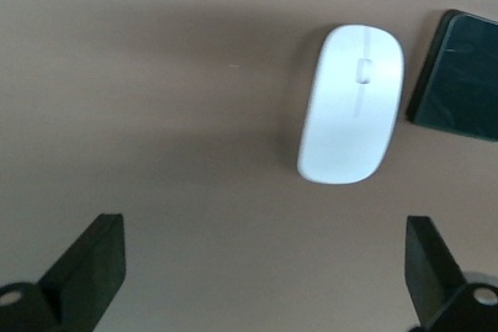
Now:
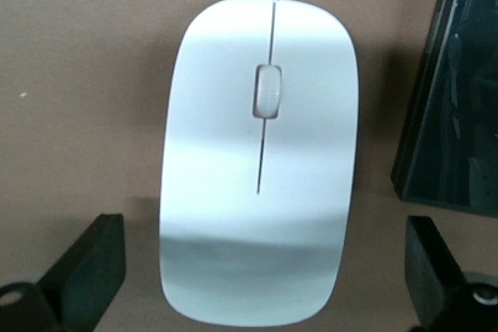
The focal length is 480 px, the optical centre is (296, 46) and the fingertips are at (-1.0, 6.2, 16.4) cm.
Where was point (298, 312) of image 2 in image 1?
[361, 174]
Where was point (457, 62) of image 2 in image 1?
[445, 61]
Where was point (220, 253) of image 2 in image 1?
[331, 144]
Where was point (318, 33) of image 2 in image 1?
[386, 45]
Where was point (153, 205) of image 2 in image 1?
[294, 120]
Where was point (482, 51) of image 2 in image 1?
[456, 57]
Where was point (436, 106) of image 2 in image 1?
[434, 81]
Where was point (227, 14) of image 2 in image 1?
[346, 33]
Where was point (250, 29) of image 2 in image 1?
[356, 41]
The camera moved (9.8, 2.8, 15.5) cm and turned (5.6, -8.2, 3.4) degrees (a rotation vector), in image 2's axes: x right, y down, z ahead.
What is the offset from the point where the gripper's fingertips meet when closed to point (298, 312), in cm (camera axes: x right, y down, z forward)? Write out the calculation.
Same point in image 1: (361, 174)
Lens distortion: small
Corrected for the turn = (361, 174) rotated by (-5.6, 8.2, -3.4) degrees = (446, 224)
Shift in x = 446 - 298 = 148 px
Pixels from centre = 446 - 296 = 150 px
Depth = (focal length · move right - pixels from centre · move ahead) / shift = (480 · 9.8 - 150 · 15.5) / 148 = (4704 - 2325) / 148 = 2379 / 148 = 16.1 cm
Right of the camera = (x - centre x) · depth / focal length = (298 - 296) · 16.1 / 480 = 0.1 cm
Down from the camera = (y - centre y) · depth / focal length = (312 - 46) · 16.1 / 480 = 8.9 cm
Offset = (right, down, depth) - fingertips = (0.1, 8.9, 16.1) - (-1.0, 6.2, 16.4) = (1.1, 2.7, -0.3) cm
Would closing now pinch that exact spot? no
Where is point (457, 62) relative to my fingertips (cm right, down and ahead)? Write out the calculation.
Same point in image 1: (445, 61)
Lens distortion: small
Corrected for the turn = (445, 61) rotated by (-5.6, 8.2, -3.4) degrees = (528, 99)
Shift in x = 528 - 457 = 71 px
Pixels from centre = 528 - 296 = 232 px
Depth = (focal length · move right - pixels from centre · move ahead) / shift = (480 · 9.8 - 232 · 15.5) / 71 = (4704 - 3596) / 71 = 1108 / 71 = 15.6 cm
Right of the camera = (x - centre x) · depth / focal length = (457 - 296) · 15.6 / 480 = 5.2 cm
Down from the camera = (y - centre y) · depth / focal length = (62 - 46) · 15.6 / 480 = 0.5 cm
Offset = (right, down, depth) - fingertips = (5.2, 0.5, 15.6) - (-1.0, 6.2, 16.4) = (6.2, -5.7, -0.8) cm
Would closing now pinch that exact spot? no
